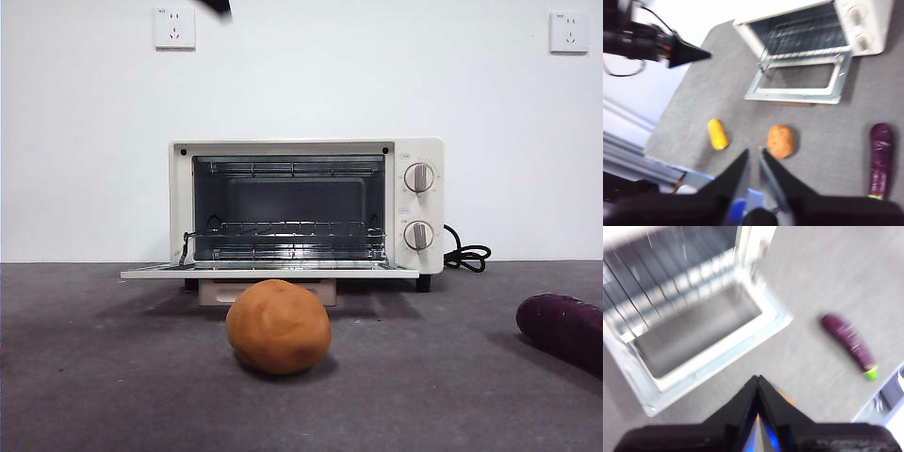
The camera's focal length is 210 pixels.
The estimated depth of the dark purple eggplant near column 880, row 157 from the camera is 0.385 metres.
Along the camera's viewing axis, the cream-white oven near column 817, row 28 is 0.637 metres out.
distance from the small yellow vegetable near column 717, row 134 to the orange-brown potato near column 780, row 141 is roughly 0.241 metres
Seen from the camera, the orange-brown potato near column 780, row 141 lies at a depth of 0.500 metres.
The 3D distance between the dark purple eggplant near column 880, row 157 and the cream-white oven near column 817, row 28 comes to 0.420 metres.
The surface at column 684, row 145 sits 0.783 metres from the camera.
